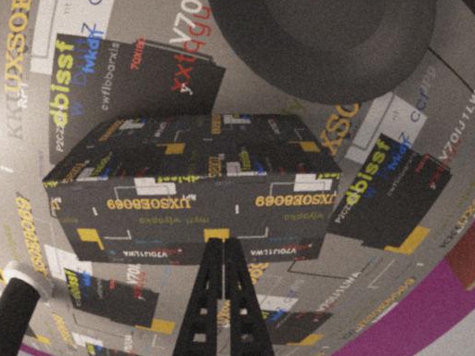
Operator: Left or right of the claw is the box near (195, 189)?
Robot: left
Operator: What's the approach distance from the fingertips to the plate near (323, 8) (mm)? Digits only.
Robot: 122
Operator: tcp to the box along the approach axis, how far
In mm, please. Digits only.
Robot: 31
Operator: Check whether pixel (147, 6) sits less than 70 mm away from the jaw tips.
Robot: No.
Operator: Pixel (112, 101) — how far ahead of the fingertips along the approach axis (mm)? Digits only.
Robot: 123
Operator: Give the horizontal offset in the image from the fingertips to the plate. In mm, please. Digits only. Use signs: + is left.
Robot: -72
